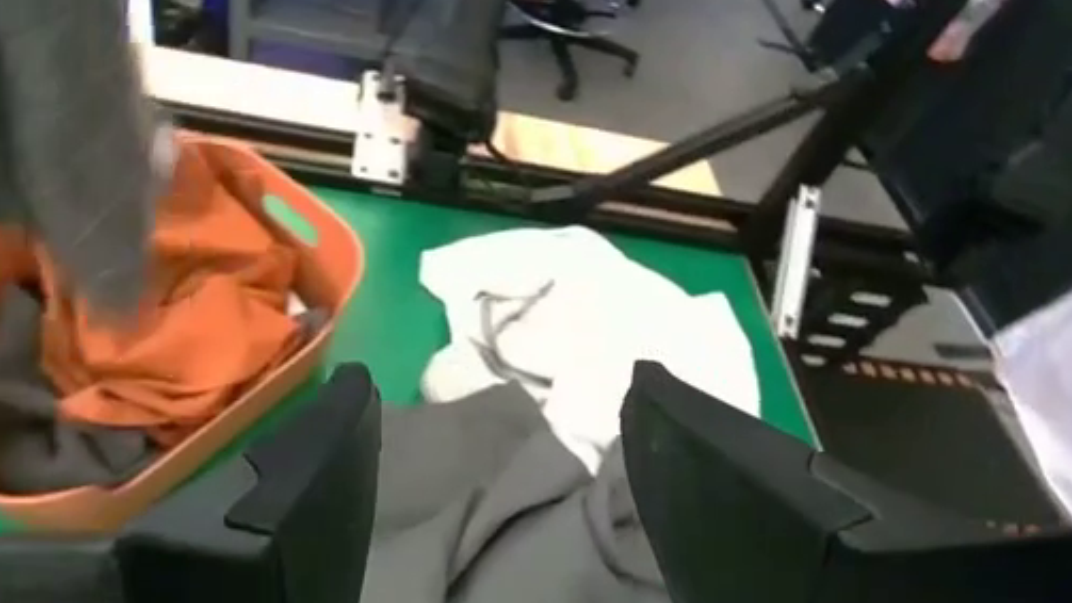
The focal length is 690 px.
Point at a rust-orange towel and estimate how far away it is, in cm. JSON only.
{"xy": [152, 376], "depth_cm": 41.4}
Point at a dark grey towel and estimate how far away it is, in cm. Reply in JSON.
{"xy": [510, 569], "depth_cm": 39.8}
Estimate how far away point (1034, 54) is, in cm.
201.0
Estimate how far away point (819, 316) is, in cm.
82.2
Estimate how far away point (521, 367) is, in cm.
54.3
